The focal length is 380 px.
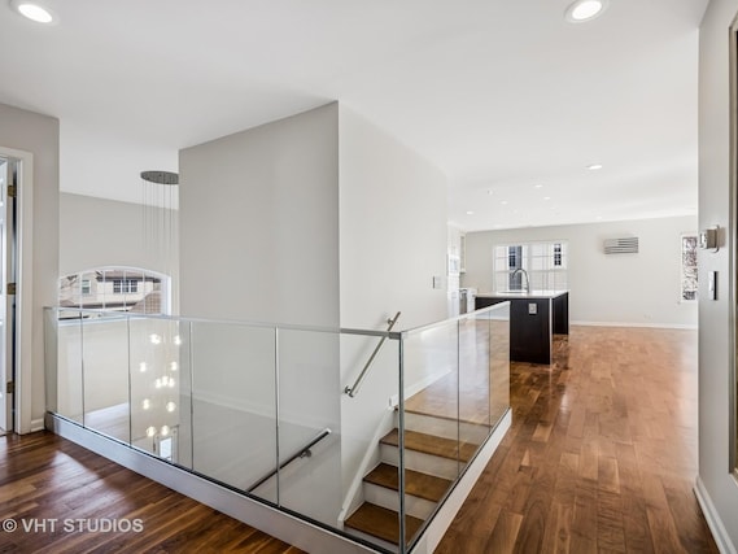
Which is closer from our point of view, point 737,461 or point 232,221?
point 737,461

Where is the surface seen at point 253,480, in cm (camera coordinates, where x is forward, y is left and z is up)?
(260, 79, -139)

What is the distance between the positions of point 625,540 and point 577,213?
7614 mm

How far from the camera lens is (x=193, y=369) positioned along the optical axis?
10.9ft

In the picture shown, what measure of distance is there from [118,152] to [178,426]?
2.95 m

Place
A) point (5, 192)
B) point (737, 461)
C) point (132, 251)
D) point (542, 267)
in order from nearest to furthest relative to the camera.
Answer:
point (737, 461), point (5, 192), point (132, 251), point (542, 267)

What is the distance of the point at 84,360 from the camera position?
3479 mm

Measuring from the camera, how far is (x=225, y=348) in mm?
3254

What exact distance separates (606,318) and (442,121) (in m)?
8.70

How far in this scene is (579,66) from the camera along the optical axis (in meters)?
2.40

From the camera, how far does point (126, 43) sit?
2.19 m

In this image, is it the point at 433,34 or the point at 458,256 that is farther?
the point at 458,256

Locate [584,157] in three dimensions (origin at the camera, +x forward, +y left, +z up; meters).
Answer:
(4.27, -2.45, 1.36)

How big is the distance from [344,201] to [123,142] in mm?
2541

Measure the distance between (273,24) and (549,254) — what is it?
32.5 feet

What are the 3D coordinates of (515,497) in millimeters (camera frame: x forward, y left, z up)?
(2312, -900, -1353)

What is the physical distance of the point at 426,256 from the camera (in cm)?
430

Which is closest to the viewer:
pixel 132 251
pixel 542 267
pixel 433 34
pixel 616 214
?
pixel 433 34

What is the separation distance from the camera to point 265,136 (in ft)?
10.8

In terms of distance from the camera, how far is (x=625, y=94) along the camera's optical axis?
2.75 meters

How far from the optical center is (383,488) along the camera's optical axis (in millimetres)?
2745

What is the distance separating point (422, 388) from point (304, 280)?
1267 mm

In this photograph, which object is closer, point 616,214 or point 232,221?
point 232,221
